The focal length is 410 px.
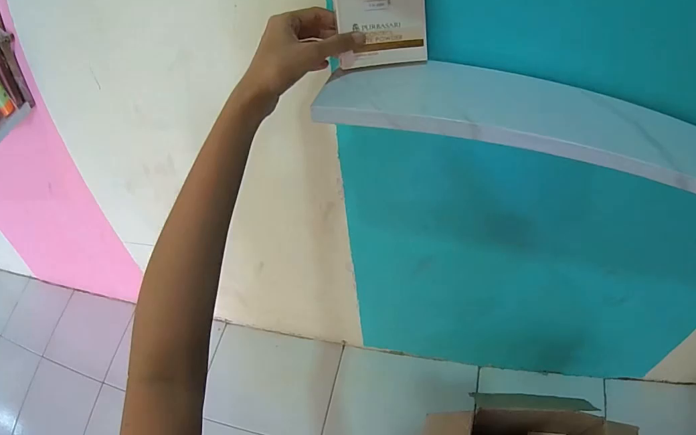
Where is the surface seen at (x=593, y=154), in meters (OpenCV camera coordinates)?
(0.191, -0.058, 0.285)

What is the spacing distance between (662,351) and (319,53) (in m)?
0.835

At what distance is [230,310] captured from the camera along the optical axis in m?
0.898

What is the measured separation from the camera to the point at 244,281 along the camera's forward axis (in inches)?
31.60

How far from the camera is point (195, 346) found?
0.825ft

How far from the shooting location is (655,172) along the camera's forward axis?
0.270 metres

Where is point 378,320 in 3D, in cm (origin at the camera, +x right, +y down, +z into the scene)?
(5.8, 19.9, 77.9)

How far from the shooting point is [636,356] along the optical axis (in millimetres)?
669

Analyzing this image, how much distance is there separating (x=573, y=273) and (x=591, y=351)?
276mm

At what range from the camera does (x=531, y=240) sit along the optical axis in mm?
533

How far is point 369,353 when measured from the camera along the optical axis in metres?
0.859

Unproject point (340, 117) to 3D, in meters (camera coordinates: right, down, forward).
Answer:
(-0.008, -0.079, 0.319)

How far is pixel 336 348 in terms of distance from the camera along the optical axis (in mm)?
883

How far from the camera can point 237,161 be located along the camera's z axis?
30.1cm
